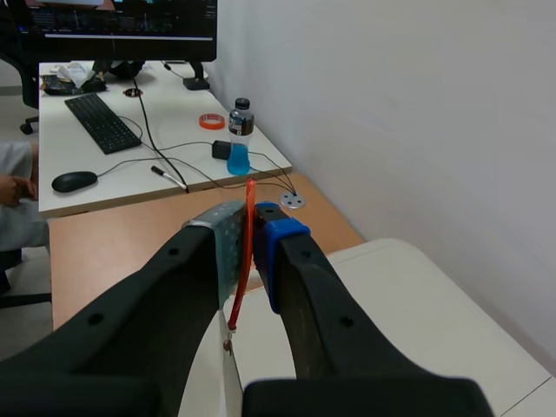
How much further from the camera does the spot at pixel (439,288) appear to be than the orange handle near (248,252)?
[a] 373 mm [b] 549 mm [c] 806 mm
[a] 373 mm

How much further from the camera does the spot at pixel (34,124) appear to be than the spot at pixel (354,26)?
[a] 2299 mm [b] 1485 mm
[b] 1485 mm

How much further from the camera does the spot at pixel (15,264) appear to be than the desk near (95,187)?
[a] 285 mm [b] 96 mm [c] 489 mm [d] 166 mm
[d] 166 mm

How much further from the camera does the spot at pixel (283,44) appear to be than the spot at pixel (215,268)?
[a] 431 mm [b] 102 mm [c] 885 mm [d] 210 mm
[c] 885 mm

